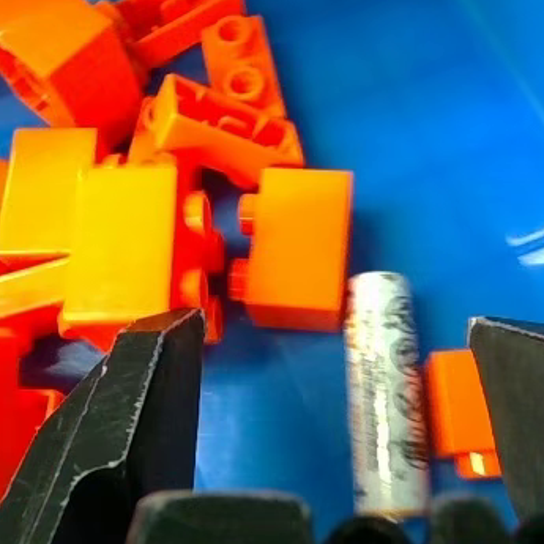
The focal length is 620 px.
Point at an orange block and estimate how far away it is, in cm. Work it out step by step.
Position in the image: (458, 410)
Edge pixels: (443, 350), (471, 478)
Apparent size = √((471 − 443)² + (478 − 350)²) = 131 px
Physical size ≈ 2.4 cm
Depth = focal length × physical size ÷ apparent size = 620 × 2.4 ÷ 131 = 11.4 cm
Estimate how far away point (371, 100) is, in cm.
15.4
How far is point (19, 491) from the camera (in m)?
0.064
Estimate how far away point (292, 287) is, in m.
0.120
